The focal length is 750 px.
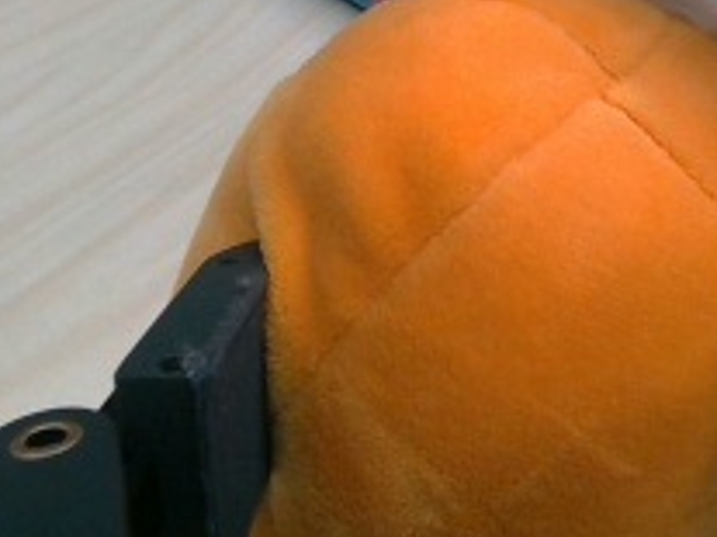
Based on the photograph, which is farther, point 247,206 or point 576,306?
point 247,206

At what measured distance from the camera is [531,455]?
7.8cm

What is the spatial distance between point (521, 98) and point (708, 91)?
0.022 m

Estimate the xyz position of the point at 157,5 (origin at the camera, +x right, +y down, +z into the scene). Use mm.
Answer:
(-91, -120, 350)

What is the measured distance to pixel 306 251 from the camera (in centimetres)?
8.7

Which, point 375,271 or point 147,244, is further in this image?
point 147,244

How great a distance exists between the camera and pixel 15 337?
8.94 inches

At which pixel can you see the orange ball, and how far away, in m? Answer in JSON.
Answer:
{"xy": [503, 327], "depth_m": 0.078}

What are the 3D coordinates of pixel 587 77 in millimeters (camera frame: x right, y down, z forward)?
(26, -21, 81)

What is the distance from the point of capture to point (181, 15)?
0.344 meters

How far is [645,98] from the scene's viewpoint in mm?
80

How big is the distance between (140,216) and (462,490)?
20.2cm

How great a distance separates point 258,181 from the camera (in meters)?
0.095

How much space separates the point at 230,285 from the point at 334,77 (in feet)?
0.093

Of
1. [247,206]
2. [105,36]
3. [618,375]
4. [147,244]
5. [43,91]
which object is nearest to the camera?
[618,375]

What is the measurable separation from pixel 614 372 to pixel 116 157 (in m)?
0.238

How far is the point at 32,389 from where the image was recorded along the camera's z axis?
21.5 cm

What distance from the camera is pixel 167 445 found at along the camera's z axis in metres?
0.071
